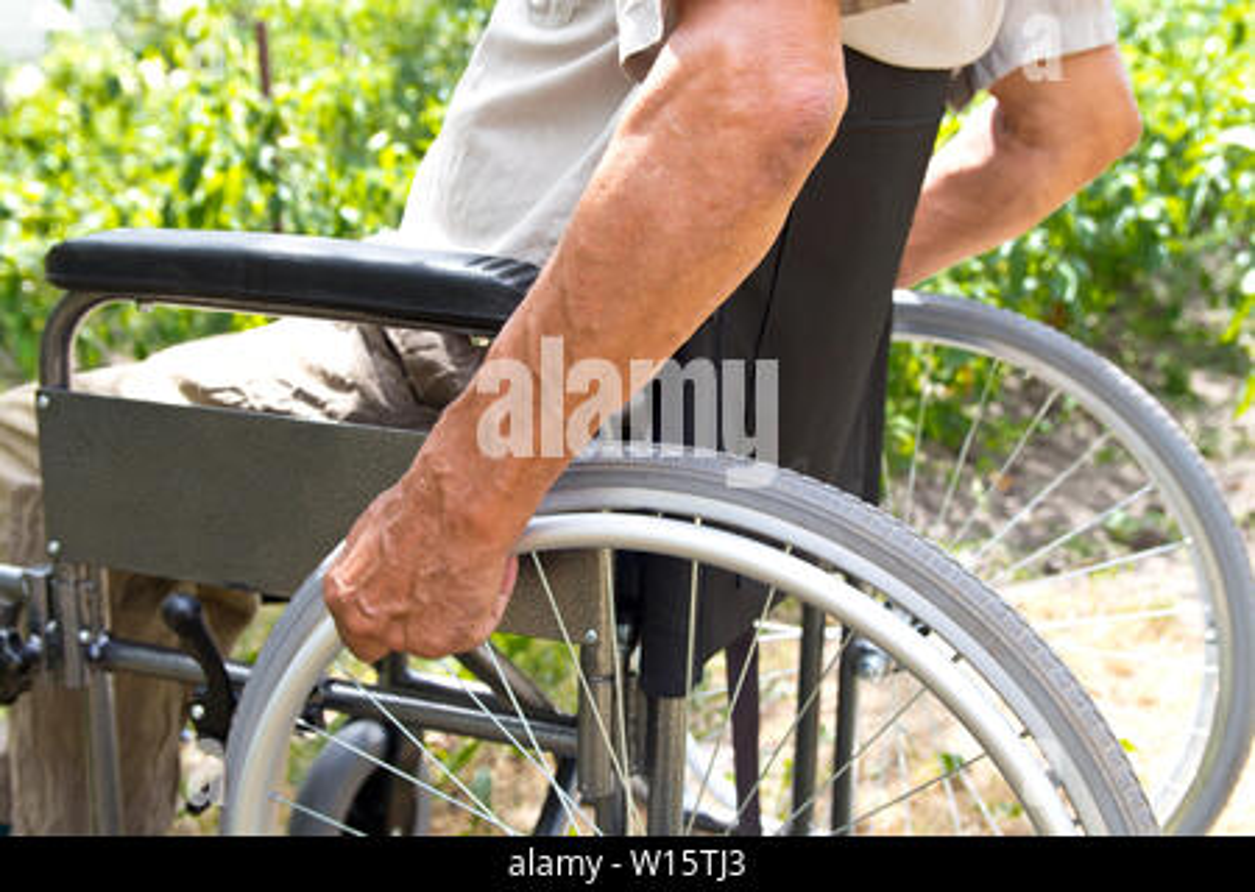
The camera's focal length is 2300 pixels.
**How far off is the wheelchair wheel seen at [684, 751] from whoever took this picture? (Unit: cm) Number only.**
152

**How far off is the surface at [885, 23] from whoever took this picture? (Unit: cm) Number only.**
141

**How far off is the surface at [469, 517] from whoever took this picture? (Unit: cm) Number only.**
136

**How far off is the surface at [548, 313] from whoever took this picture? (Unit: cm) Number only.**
133

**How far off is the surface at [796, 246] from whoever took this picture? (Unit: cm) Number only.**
144

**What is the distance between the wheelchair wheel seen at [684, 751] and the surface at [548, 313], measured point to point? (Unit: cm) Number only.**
35

